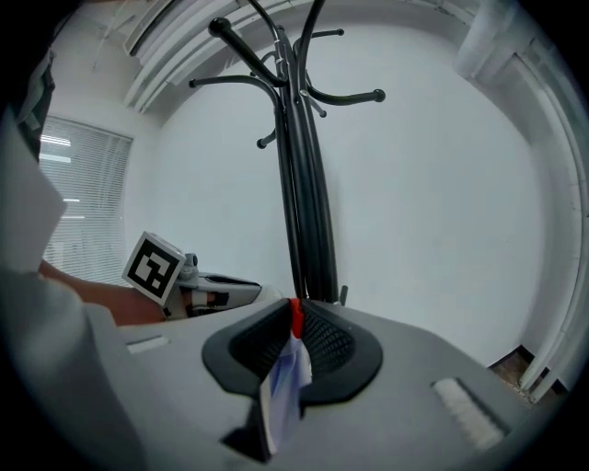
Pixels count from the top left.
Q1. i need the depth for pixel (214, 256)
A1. roughly 705mm

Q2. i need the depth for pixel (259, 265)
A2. roughly 617mm

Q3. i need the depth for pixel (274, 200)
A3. roughly 574mm

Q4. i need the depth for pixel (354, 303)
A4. roughly 498mm

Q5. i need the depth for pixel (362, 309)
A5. roughly 491mm

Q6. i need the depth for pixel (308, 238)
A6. roughly 142mm

